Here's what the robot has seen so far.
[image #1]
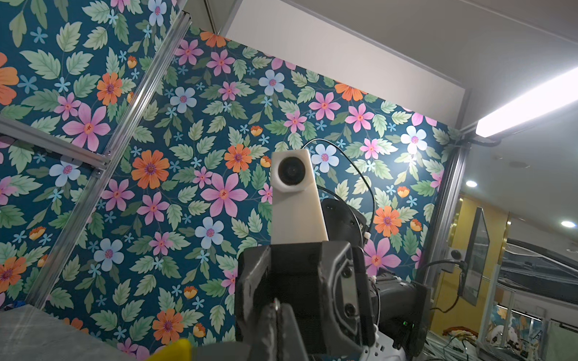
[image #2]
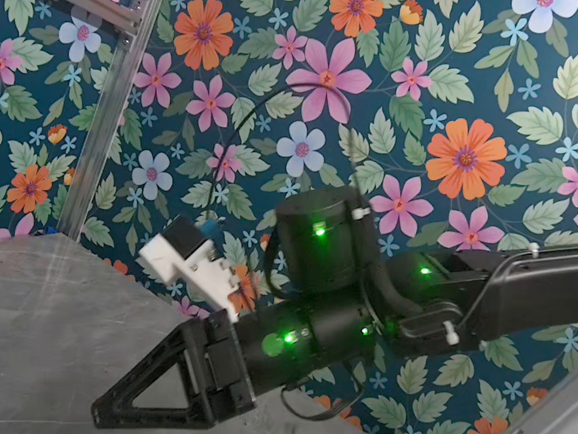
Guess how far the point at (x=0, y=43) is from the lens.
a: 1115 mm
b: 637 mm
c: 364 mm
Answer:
b
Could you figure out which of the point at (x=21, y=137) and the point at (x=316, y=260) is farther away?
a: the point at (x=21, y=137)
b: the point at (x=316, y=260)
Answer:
a
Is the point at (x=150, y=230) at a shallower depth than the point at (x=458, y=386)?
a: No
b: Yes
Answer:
a
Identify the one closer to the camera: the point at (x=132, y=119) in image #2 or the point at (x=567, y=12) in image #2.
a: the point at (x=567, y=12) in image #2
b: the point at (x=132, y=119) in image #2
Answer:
a
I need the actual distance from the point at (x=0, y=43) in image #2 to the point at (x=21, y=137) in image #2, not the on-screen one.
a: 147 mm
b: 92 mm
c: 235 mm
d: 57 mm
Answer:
a
